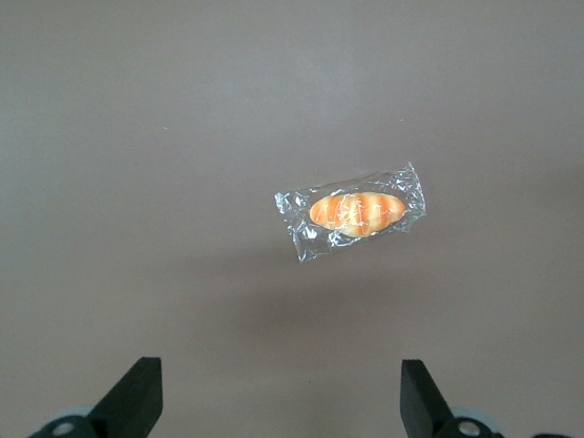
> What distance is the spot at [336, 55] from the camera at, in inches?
~22.0 in.
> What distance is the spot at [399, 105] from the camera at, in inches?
~22.3 in.
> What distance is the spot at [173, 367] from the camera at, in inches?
~25.2 in.
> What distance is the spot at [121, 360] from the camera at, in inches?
~25.3 in.
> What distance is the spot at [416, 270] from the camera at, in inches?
~23.7 in.
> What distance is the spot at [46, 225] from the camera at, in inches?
~24.1 in.
